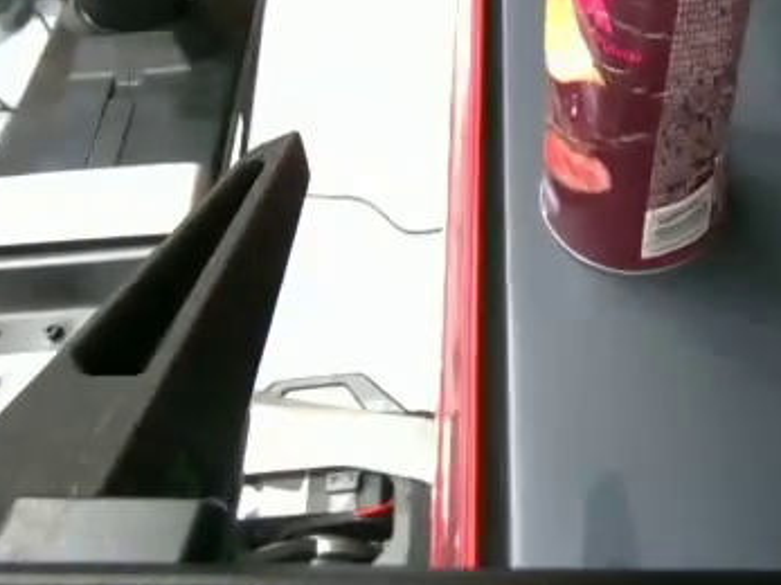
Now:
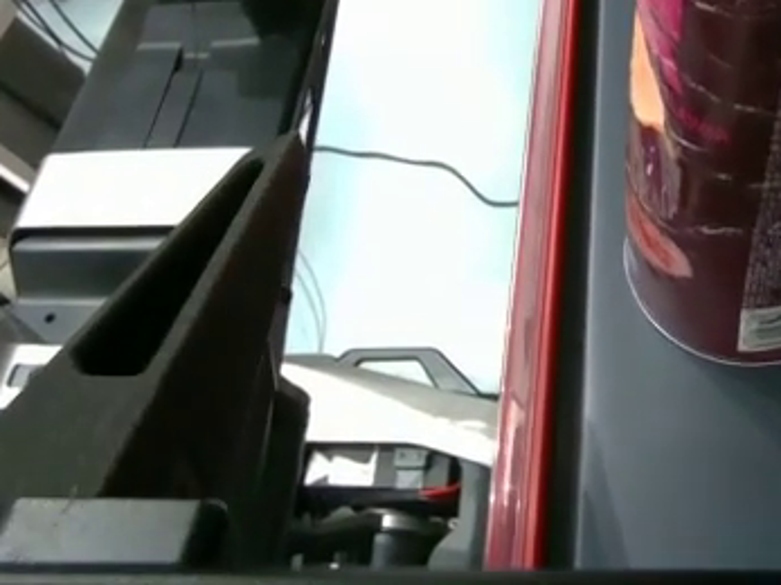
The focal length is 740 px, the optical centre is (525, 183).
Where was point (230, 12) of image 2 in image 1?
[161, 42]
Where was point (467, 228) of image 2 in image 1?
[387, 254]
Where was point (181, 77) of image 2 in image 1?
[115, 103]
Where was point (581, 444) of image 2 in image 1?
[509, 351]
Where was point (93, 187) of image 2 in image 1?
[36, 206]
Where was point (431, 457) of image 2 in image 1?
[362, 478]
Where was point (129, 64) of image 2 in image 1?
[61, 93]
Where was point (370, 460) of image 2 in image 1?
[301, 487]
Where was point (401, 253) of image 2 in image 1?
[320, 285]
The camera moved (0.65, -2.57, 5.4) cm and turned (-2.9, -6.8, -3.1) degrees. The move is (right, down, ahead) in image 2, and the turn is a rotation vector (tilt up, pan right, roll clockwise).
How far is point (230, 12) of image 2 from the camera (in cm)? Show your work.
Match in image 1: (161, 42)
Lens distortion: small
Corrected for the turn = (161, 42) rotated by (2.9, 6.8, 3.1) degrees = (270, -6)
Disparity in x = 270 − 230 = 40 px
Pixels from centre = 270 − 525 = -255 px
Depth = (focal length × move right − pixels from centre × move ahead) ÷ disparity = (740 × 0.65 − (-255) × 5.4) ÷ 40 = (481 − (-1377)) ÷ 40 = 1858 ÷ 40 = 46.5 cm
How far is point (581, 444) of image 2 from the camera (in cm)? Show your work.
Match in image 1: (509, 351)
Lens distortion: small
Corrected for the turn = (509, 351) rotated by (2.9, 6.8, 3.1) degrees = (589, 314)
Disparity in y = 314 − 444 = -130 px
Pixels from centre = 314 − 183 = 131 px
Depth = (focal length × move down − pixels from centre × move ahead) ÷ disparity = (740 × (-2.57) − 131 × 5.4) ÷ (-130) = (-1901.8 − 707.4) ÷ (-130) = -2609.2 ÷ (-130) = 20.1 cm
